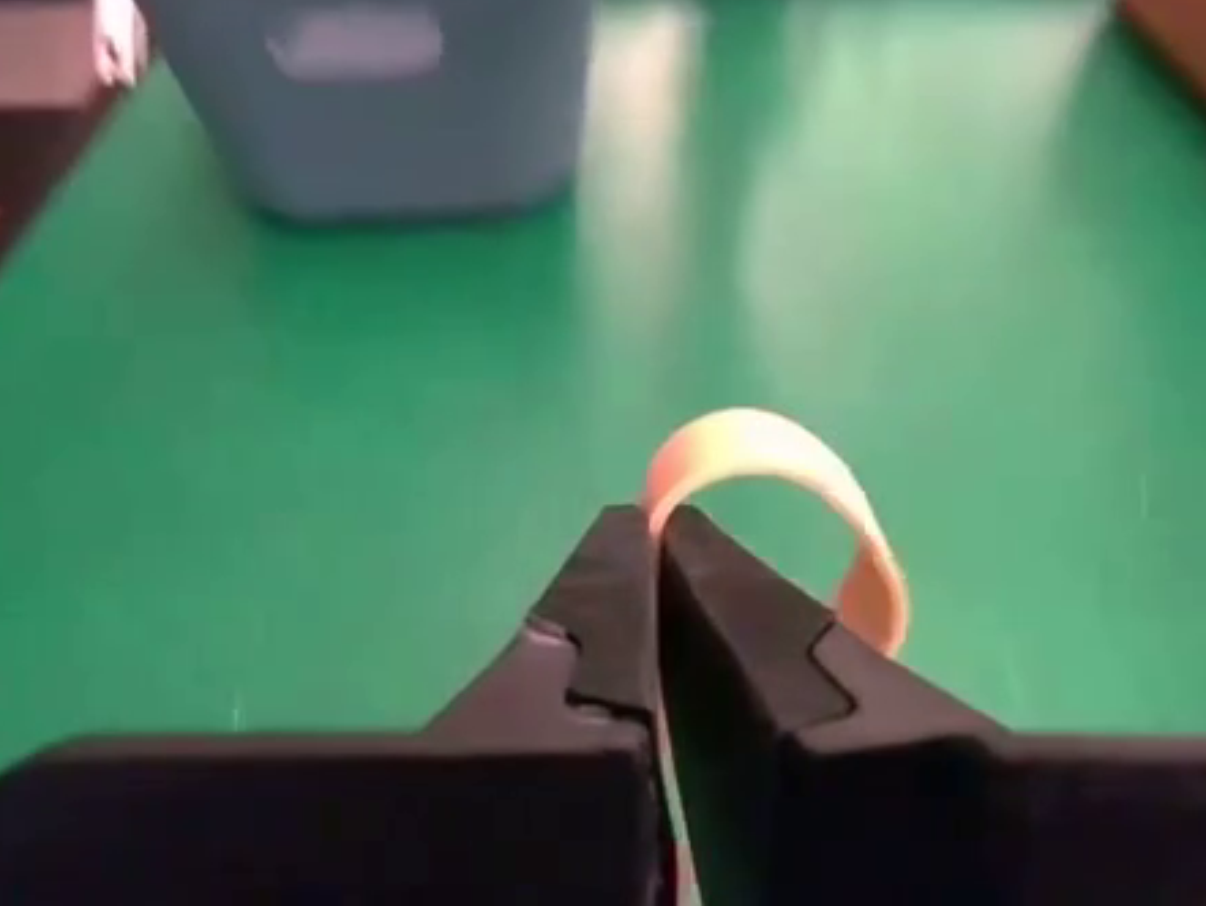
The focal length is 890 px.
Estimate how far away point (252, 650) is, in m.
0.256
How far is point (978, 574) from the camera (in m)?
0.264
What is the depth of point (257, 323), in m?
0.350
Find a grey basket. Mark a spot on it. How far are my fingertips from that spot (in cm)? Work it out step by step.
Where the fingertips would meet: pixel (645, 562), depth ≈ 10.9 cm
Grey basket: pixel (380, 58), depth ≈ 31.8 cm
Forward = object depth − fingertip depth = 31.8 − 10.9 = 20.9 cm
Right of the fingertips ≈ -7.5 cm
Down from the fingertips ≈ -14.5 cm
Straight-line distance = √(forward² + right² + down²) = √(20.9² + (-7.5)² + (-14.5)²) = 26.5 cm
